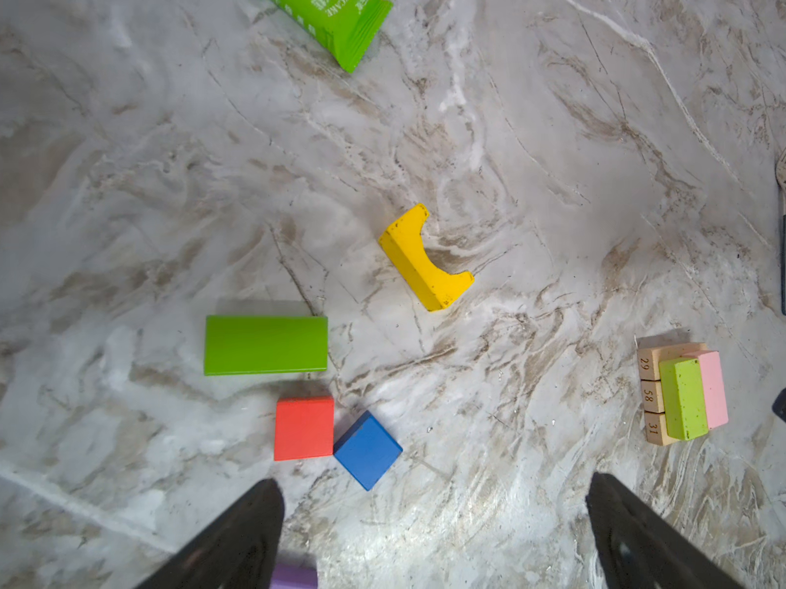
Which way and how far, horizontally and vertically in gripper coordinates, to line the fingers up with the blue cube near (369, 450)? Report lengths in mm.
38 left, then 69 down
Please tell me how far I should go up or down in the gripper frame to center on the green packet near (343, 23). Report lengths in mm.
145 up
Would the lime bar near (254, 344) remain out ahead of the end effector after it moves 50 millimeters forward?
yes
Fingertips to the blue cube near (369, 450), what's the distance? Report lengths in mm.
111
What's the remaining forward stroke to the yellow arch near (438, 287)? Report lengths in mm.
127
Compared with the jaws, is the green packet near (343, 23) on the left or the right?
left
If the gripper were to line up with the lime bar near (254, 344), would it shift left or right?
left
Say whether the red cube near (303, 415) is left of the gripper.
yes
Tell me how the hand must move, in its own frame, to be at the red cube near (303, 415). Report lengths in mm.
72 left, then 43 down, then 79 forward
